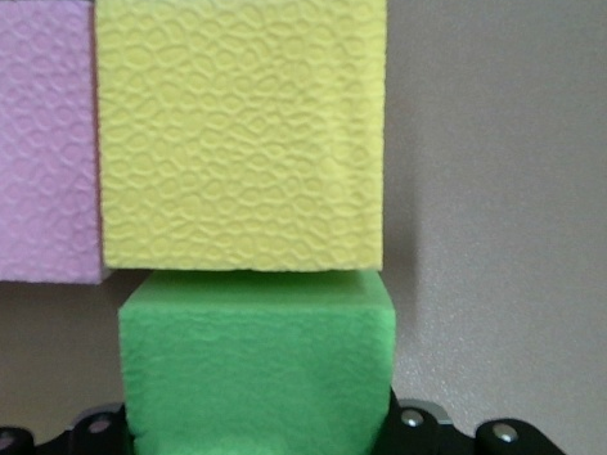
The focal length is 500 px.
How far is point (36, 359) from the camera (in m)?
0.176
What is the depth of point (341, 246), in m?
0.104
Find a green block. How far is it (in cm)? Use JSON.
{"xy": [260, 372], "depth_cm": 10.8}
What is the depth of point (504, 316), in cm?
16.9
